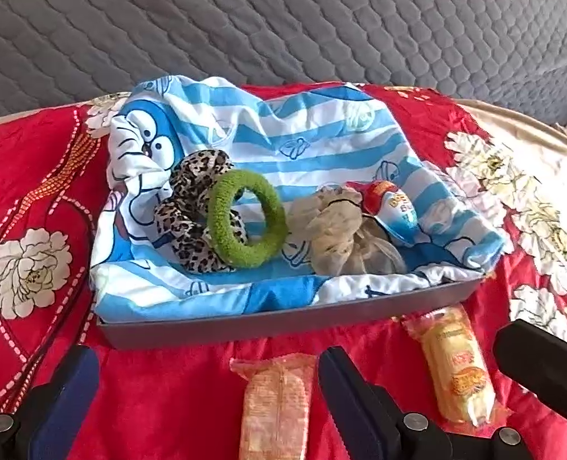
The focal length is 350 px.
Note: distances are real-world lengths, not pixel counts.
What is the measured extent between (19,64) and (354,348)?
0.622 meters

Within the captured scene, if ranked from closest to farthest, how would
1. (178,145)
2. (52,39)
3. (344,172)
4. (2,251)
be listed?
(2,251)
(178,145)
(344,172)
(52,39)

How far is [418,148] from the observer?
43.9 cm

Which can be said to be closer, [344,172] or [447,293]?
[447,293]

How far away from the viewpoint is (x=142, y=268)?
0.225m

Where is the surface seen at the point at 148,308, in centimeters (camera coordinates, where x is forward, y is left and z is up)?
(19.2, 7.8, -4.6)

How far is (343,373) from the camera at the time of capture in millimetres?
99

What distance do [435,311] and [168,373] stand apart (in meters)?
0.210

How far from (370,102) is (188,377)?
0.323 m

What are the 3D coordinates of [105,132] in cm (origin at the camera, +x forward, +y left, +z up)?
(38.8, 21.6, 12.7)

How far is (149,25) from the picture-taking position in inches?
18.41

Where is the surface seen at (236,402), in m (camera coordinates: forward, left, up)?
(0.207, 0.027, -0.111)

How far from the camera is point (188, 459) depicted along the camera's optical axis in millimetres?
177

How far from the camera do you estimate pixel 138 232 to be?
0.894 ft

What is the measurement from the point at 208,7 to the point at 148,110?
30.4cm

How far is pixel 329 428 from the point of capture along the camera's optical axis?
20.0 centimetres

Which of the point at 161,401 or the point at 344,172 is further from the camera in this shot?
the point at 344,172

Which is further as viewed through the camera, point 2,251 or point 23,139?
point 23,139

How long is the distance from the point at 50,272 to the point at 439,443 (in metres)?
0.288

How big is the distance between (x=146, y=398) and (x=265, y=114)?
290 millimetres

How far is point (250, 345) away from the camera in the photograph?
0.240m

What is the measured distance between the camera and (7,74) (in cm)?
40.9

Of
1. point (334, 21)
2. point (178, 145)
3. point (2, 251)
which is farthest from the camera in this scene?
point (334, 21)
